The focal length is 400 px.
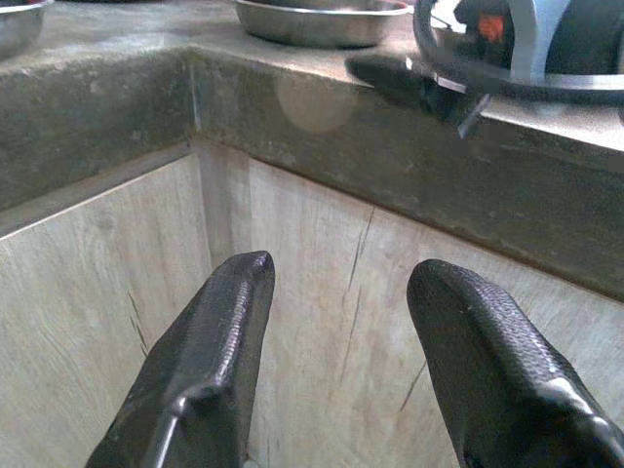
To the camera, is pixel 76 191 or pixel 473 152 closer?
pixel 473 152

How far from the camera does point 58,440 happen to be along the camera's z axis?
37.1cm

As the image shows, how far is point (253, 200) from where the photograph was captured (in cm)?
39.7

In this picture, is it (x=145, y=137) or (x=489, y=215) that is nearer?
(x=489, y=215)

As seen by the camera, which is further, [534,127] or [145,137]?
[145,137]

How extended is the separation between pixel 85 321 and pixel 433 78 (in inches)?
13.22

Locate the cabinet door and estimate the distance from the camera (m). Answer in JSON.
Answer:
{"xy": [323, 311], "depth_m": 0.427}

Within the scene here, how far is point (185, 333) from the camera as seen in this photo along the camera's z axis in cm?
6.5

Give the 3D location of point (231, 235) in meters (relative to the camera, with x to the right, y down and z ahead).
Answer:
(-0.092, 0.002, 0.437)

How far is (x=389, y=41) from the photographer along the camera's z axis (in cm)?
38.2

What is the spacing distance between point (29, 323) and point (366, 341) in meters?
0.296

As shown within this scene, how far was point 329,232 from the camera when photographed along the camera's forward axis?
1.188 feet

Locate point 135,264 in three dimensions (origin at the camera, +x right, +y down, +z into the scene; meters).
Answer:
(-0.166, 0.029, 0.366)

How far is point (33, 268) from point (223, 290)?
28.4cm

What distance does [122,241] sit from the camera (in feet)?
1.123

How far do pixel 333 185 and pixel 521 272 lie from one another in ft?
0.482

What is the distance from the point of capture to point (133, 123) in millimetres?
303

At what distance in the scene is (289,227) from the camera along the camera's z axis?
15.38 inches
